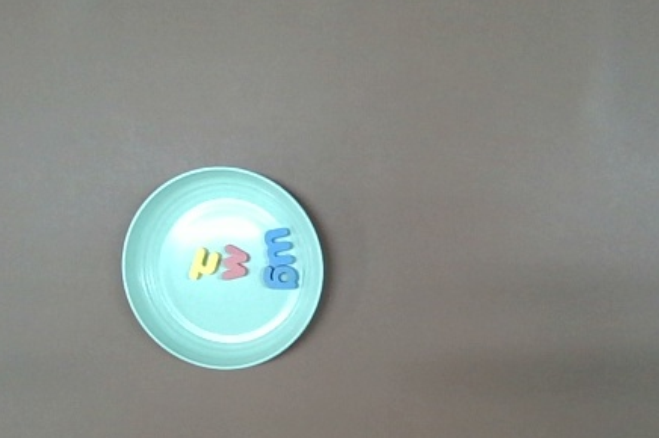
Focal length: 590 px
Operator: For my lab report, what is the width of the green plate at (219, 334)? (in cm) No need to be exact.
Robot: 20
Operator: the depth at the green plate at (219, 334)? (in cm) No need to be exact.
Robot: 60
